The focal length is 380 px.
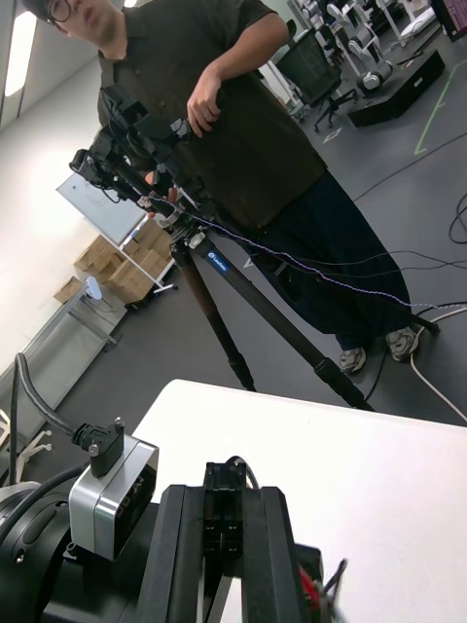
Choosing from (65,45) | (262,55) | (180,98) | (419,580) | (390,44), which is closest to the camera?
(419,580)

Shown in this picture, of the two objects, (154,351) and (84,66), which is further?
(84,66)

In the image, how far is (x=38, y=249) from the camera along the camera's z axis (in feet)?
16.09

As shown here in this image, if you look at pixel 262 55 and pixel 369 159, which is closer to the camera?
pixel 262 55

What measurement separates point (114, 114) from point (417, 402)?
53.13 inches

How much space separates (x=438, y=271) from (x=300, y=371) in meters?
0.83

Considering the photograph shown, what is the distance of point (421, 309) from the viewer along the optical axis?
5.490 ft

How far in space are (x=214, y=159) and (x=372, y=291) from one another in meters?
0.76

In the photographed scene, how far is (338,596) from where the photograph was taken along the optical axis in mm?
429

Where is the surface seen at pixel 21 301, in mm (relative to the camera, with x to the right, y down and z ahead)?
(-2591, -142, 4778)

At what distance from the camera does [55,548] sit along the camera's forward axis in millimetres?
207

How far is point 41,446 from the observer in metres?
4.17

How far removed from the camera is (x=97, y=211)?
4.70 meters

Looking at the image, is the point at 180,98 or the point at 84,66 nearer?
the point at 180,98

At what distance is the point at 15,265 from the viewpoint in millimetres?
4758

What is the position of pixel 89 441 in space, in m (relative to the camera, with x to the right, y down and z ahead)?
(-0.060, 0.056, 0.165)

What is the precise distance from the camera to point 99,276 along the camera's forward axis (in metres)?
5.15

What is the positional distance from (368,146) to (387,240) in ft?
4.93

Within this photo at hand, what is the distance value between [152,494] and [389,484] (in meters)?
0.39

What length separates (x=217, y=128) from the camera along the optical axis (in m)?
1.14

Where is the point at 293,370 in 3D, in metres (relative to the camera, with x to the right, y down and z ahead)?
(0.357, 0.317, 2.098)

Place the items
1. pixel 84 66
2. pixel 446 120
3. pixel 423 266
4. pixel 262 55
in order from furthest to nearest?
pixel 84 66
pixel 446 120
pixel 423 266
pixel 262 55

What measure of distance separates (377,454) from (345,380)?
0.44 m
